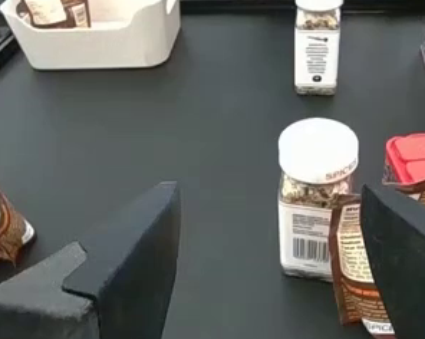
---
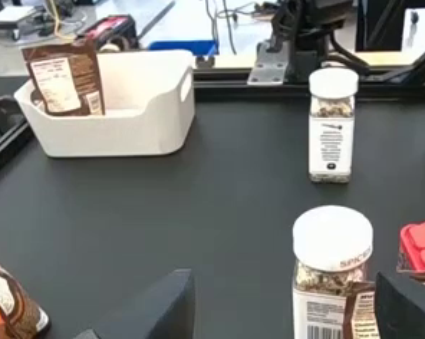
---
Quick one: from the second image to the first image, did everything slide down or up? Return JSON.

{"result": "up"}

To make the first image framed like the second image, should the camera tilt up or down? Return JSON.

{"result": "up"}

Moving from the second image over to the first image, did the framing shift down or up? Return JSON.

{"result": "down"}

